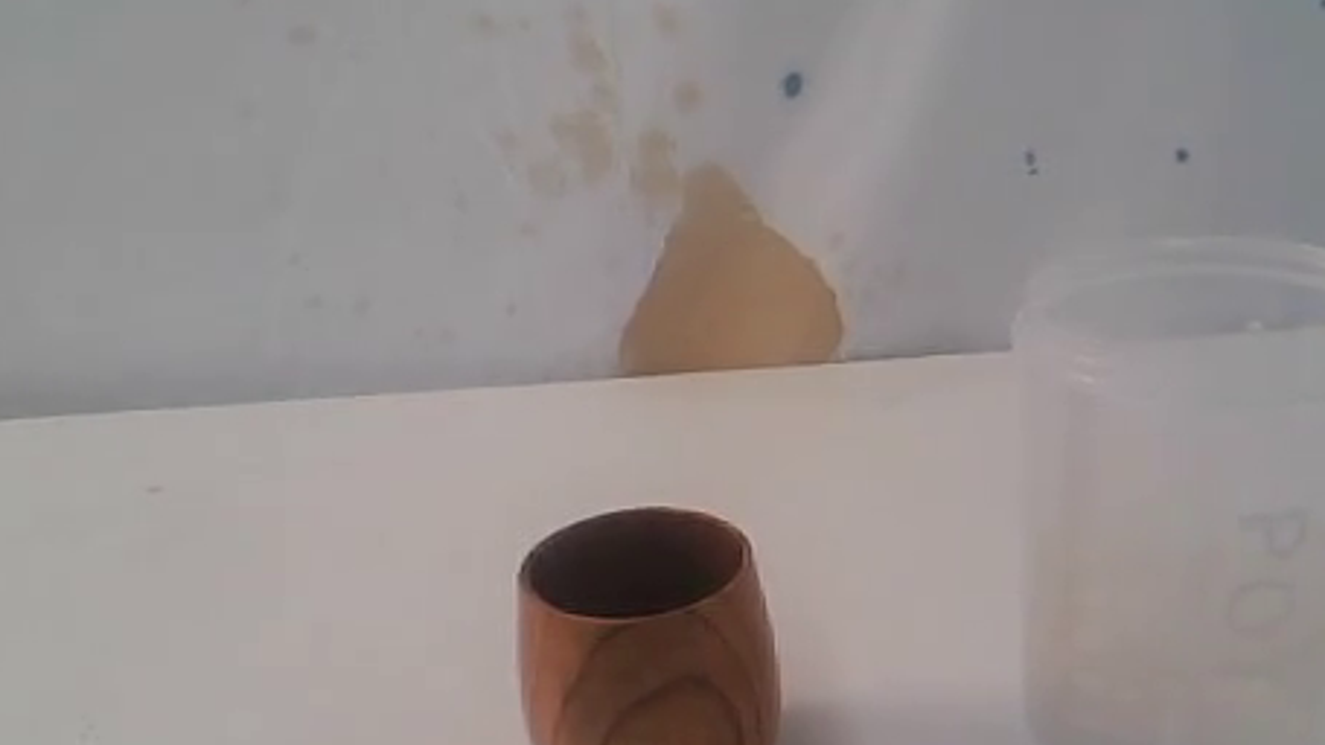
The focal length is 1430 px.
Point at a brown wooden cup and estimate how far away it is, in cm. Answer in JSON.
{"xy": [645, 667], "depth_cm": 37.3}
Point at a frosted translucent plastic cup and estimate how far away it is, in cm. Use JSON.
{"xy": [1207, 519], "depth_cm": 36.0}
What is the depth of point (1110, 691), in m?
0.40
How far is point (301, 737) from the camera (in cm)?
46.4
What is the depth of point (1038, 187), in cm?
69.9
